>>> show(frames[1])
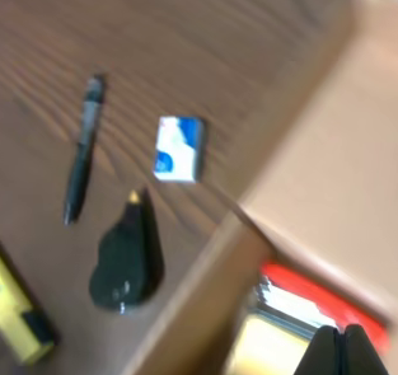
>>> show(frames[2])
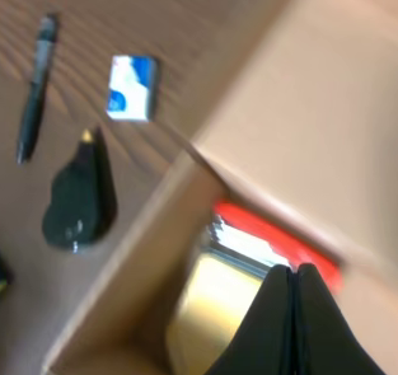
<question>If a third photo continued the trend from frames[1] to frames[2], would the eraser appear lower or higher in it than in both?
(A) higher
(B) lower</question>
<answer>A</answer>
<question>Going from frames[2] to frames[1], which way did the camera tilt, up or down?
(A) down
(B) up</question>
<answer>B</answer>
